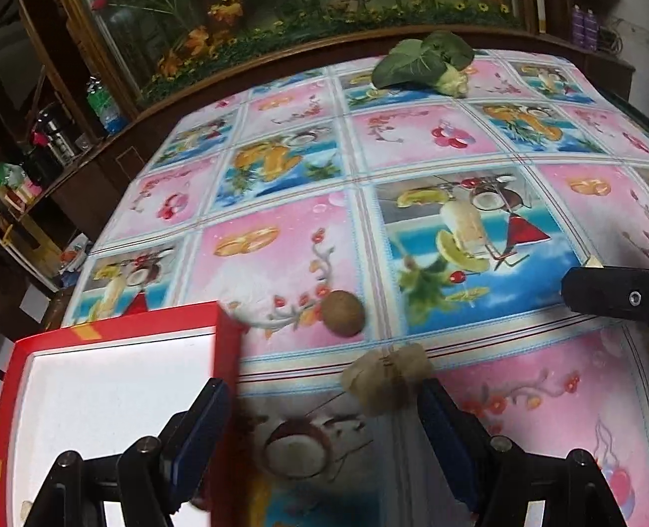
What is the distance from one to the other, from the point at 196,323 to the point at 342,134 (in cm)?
23.5

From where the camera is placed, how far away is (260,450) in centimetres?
12.4

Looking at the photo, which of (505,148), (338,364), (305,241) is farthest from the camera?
(505,148)

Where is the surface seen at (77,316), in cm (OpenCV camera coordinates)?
(-23.4, 4.2, 21.8)

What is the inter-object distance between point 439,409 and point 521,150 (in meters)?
0.247

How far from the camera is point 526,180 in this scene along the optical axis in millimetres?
196

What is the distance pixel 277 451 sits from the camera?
4.81 inches

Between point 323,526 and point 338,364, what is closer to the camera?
point 323,526

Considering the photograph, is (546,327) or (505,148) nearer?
(546,327)

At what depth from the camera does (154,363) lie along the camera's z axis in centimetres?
16.3

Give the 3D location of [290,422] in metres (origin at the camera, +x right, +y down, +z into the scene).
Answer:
(-0.016, 0.075, 0.131)

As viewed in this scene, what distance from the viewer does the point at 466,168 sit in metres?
0.219

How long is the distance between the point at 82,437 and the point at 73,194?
1.485 m

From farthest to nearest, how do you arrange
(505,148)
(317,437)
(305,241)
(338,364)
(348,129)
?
(348,129) → (505,148) → (305,241) → (338,364) → (317,437)

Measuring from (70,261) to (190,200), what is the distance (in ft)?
5.319

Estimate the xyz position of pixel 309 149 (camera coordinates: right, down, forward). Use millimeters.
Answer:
(-15, -115, 294)

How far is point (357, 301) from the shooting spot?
14.9cm

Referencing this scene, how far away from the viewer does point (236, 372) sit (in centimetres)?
15.4

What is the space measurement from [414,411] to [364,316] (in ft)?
0.186

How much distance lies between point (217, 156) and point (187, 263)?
0.597ft

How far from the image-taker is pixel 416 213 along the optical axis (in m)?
0.199

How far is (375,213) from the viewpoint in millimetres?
208

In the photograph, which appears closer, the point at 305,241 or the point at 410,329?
the point at 410,329
